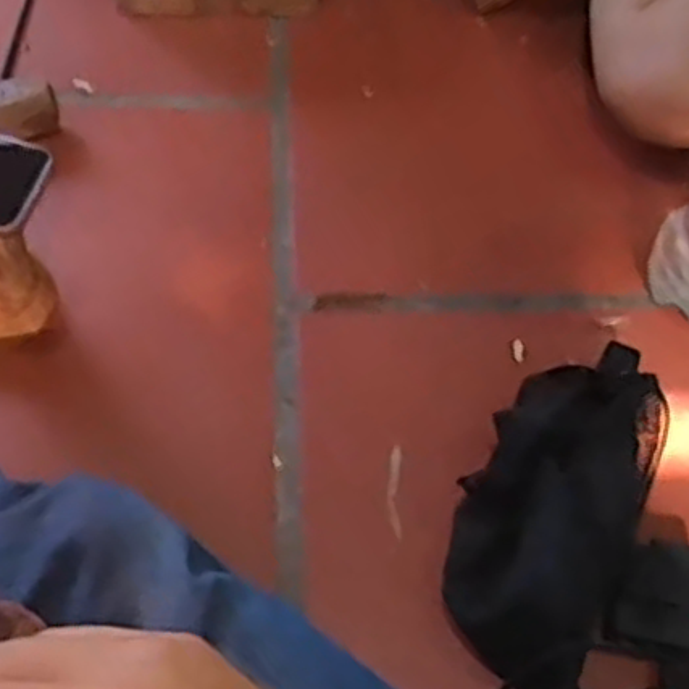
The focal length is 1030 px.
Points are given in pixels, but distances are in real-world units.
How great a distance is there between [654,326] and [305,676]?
0.49 metres

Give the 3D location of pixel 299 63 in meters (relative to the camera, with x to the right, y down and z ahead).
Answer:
(-0.046, -0.282, 1.028)

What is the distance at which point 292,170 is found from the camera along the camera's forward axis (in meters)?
0.97

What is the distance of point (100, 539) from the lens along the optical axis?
1.734ft

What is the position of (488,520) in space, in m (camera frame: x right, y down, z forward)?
(0.102, 0.126, 0.735)

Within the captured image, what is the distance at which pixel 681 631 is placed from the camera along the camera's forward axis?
71.6 centimetres

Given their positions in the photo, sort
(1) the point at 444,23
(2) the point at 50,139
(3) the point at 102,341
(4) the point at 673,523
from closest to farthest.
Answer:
(4) the point at 673,523 < (3) the point at 102,341 < (2) the point at 50,139 < (1) the point at 444,23

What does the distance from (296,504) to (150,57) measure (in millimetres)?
497

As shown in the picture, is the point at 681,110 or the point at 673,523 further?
the point at 681,110

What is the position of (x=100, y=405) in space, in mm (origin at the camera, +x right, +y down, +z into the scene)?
(-199, 50, 837)

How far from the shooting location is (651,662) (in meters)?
0.70

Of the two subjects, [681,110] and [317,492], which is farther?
[681,110]

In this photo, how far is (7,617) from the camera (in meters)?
0.41

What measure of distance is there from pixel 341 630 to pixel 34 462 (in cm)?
27.6

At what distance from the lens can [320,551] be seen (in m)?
0.79

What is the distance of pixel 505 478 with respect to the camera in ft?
2.41

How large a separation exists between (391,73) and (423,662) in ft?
1.89

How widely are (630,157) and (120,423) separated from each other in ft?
1.75

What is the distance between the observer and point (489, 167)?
3.181 ft

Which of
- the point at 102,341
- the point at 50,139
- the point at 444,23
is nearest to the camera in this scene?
the point at 102,341

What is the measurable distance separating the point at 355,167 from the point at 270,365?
232 mm

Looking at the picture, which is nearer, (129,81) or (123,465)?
(123,465)

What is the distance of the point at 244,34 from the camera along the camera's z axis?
1.06 metres
